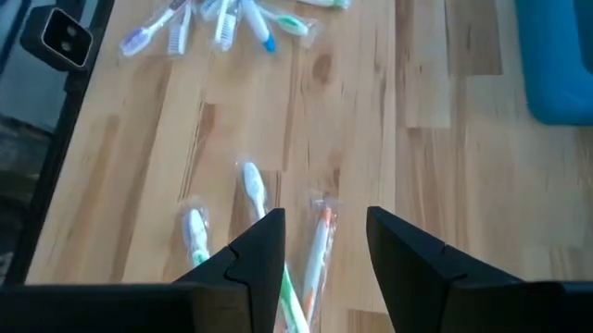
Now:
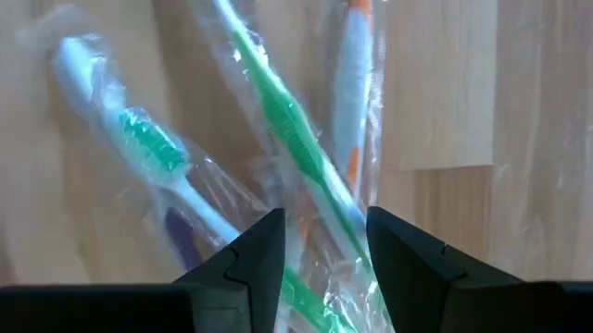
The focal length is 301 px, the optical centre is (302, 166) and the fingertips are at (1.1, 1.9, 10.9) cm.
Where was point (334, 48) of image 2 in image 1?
[310, 240]
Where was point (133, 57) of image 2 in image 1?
[217, 224]
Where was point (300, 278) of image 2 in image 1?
out of view
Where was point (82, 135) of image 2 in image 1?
[182, 254]
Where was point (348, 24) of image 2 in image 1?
[319, 227]
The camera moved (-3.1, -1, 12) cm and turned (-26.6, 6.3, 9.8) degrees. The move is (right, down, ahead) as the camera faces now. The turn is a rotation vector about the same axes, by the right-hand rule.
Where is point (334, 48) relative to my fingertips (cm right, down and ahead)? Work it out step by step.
Same point in image 1: (310, 240)
Lens distortion: small
With the camera's turn undone = (310, 240) rotated by (26.6, -6.3, -9.8) degrees = (277, 99)
Disparity in x = 277 - 334 = -57 px
Pixels from centre = 277 - 302 = -25 px
Depth = (focal length · move right - pixels from centre · move ahead) / disparity = (301 · (-3.1) - (-25) · 12) / (-57) = (-933.1 - (-300)) / (-57) = -633.1 / (-57) = 11.1 cm
Right of the camera = (x - centre x) · depth / focal length = (334 - 302) · 11.1 / 301 = 1.2 cm
Down from the camera = (y - centre y) · depth / focal length = (48 - 166) · 11.1 / 301 = -4.4 cm
Offset = (right, down, depth) - fingertips = (1.2, -4.4, 11.1) - (1.1, 1.9, 10.9) = (0.1, -6.3, 0.2) cm
Between the fingers? no
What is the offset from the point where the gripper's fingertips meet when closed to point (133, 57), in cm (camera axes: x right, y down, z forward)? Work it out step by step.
Same point in image 1: (217, 224)
Lens distortion: small
With the camera's turn undone = (217, 224) rotated by (26.6, -6.3, -9.8) degrees = (178, 99)
Disparity in x = 178 - 133 = 45 px
Pixels from centre = 178 - 302 = -124 px
Depth = (focal length · move right - pixels from centre · move ahead) / disparity = (301 · (-3.1) - (-124) · 12) / 45 = (-933.1 - (-1488)) / 45 = 554.9 / 45 = 12.3 cm
Right of the camera = (x - centre x) · depth / focal length = (133 - 302) · 12.3 / 301 = -6.9 cm
Down from the camera = (y - centre y) · depth / focal length = (57 - 166) · 12.3 / 301 = -4.5 cm
Offset = (right, down, depth) - fingertips = (-6.9, -4.5, 12.3) - (1.1, 1.9, 10.9) = (-8.0, -6.4, 1.4) cm
Between the fingers? no
